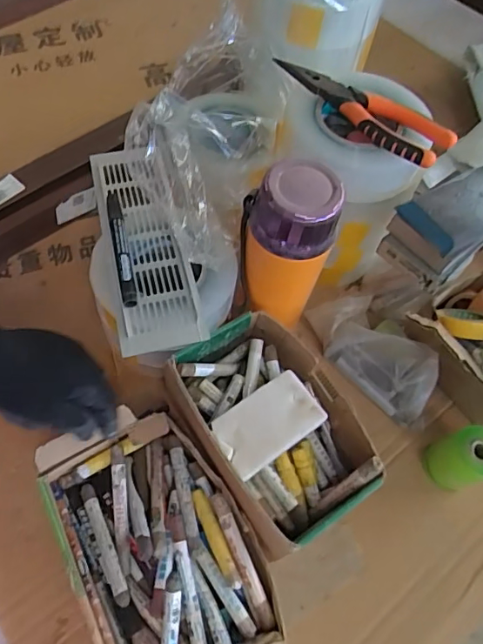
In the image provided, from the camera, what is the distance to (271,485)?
1.528ft

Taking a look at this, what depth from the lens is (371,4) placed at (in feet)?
1.68

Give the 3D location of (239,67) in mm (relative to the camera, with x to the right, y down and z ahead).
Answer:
(-2, -300, 559)

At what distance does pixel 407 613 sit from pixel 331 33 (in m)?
0.58

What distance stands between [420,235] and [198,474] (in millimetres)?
309

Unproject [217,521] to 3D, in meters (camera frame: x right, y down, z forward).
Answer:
(-0.023, 0.174, 0.458)

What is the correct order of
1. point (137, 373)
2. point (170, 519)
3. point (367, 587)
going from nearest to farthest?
1. point (170, 519)
2. point (367, 587)
3. point (137, 373)

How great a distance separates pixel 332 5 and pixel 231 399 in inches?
16.34

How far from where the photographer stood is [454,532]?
531mm

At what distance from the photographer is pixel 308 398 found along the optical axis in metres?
0.48

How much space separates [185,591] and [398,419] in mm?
275

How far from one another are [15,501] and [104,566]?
12.5cm

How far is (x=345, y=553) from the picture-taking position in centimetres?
51.5

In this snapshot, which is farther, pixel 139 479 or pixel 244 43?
pixel 244 43

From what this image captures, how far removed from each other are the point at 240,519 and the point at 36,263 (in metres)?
0.40

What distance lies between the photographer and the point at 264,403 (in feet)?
1.55

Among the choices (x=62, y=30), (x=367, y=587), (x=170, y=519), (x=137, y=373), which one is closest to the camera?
(x=170, y=519)

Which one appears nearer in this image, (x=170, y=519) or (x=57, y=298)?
(x=170, y=519)

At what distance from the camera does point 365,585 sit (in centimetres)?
50.4

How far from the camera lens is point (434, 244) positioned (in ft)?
1.56

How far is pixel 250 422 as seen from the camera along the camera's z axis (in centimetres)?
46.5

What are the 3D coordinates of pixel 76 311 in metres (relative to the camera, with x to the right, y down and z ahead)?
(-0.197, -0.012, 0.579)
